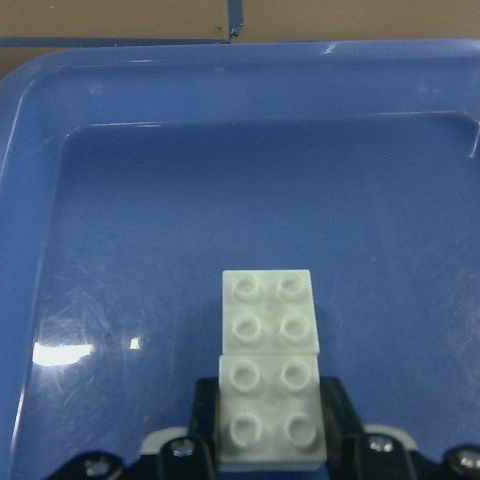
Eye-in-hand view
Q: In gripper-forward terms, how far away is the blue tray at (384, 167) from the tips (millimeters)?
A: That'd be 76 mm.
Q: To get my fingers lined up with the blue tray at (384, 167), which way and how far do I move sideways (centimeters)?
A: For the blue tray at (384, 167): 6.2 cm to the right.
